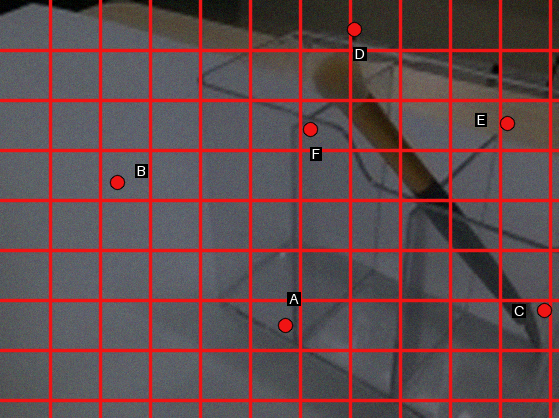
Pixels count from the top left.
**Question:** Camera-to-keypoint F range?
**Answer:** Approximately 20.5 centimeters.

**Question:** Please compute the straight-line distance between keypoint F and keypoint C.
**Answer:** Close to 8.0 centimeters.

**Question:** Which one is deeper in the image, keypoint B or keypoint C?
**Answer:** keypoint B

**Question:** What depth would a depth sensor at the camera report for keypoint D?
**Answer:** Its depth is about 172.2 centimeters.

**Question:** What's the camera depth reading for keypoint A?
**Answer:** It's roughly 26.0 centimeters from the lens.

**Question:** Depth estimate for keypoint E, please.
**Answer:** I'd estimate 22.8 centimeters.

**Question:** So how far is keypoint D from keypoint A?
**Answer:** Around 155.6 centimeters, point to point.

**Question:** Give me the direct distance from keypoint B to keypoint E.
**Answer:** Approximately 21.0 centimeters.

